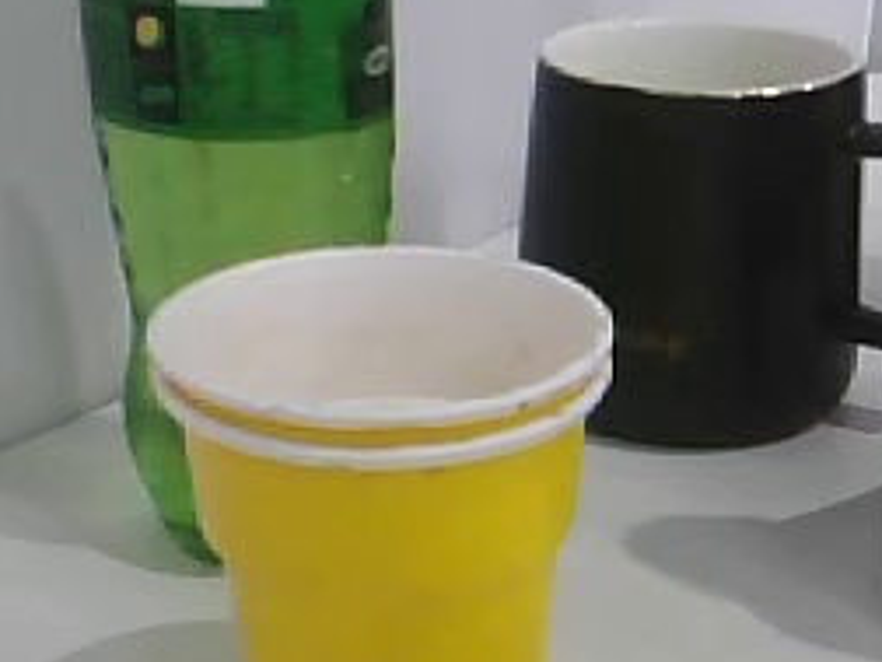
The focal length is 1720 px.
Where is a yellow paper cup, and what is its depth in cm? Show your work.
Position in the image: (390, 565)
Edge pixels: (205, 513), (549, 577)
Size in pixels = √((549 - 205)² + (577 - 513)²) = 350 px
Actual size ≈ 5.3 cm
Depth = focal length × actual size / size in pixels = 1720 × 5.3 / 350 = 26.0 cm
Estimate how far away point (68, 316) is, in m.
0.42
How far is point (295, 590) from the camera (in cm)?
25.8
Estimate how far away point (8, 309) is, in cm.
40.9
